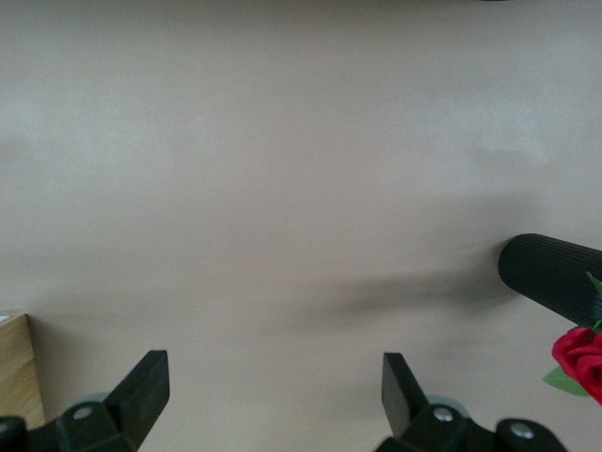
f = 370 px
* **the red flower lateral position vs fingertips:** 19.8 centimeters right
* **fingertip plane to the red flower:** 7.5 centimeters
